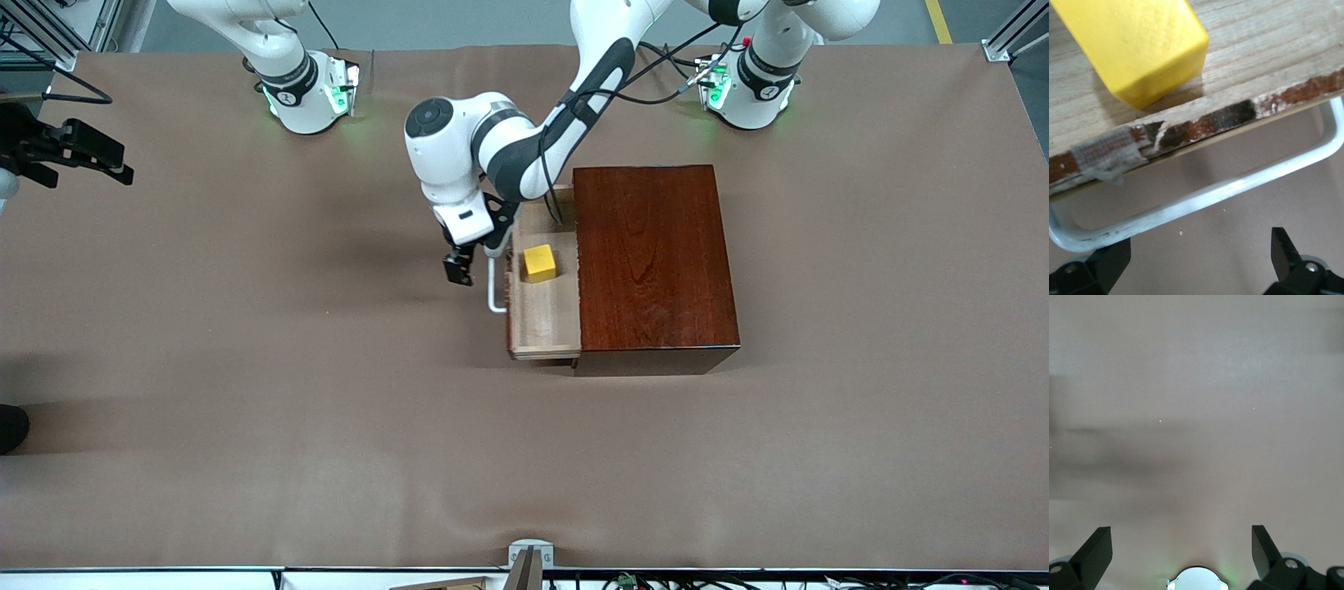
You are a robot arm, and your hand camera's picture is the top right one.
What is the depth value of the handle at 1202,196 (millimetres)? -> The camera is 127 millimetres from the handle at 1202,196.
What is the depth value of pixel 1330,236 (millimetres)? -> The camera is 272 millimetres from pixel 1330,236.
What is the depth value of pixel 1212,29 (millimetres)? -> The camera is 161 millimetres from pixel 1212,29.
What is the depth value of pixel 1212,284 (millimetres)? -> The camera is 265 millimetres from pixel 1212,284.
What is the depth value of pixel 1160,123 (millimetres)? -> The camera is 90 millimetres from pixel 1160,123.
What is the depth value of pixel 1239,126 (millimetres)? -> The camera is 92 millimetres from pixel 1239,126.
